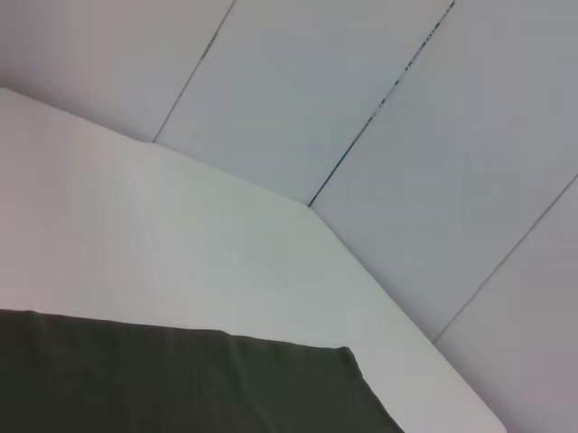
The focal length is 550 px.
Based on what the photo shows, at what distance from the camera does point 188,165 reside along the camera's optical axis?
3.002ft

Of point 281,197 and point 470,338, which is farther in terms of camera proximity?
point 281,197

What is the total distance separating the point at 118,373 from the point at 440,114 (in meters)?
0.80

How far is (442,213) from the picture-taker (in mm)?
978

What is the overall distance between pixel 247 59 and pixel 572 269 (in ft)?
1.96

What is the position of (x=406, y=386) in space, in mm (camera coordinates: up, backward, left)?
(-214, -712, -159)

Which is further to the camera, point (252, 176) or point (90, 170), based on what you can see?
point (252, 176)

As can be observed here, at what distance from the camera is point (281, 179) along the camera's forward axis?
109.1 cm

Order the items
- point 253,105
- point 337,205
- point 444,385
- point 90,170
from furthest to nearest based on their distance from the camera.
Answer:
point 337,205
point 253,105
point 444,385
point 90,170

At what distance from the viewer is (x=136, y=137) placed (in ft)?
2.90

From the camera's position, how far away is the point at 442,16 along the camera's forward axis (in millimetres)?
1054

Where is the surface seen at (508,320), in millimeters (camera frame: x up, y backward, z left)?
(-157, -868, -353)

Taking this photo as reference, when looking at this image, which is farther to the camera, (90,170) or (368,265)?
(368,265)

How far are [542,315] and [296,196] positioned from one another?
0.51 meters

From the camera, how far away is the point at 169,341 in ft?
1.57

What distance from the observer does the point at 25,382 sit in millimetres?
356

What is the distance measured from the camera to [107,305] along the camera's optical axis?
0.47 m

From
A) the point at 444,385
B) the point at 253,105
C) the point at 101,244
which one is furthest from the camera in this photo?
the point at 253,105

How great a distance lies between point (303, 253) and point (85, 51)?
441mm

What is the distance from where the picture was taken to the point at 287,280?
76.4 cm

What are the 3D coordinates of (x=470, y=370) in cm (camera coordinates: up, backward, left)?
(-24.1, -88.9, -29.9)

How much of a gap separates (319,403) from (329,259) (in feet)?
1.43

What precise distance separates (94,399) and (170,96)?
595mm
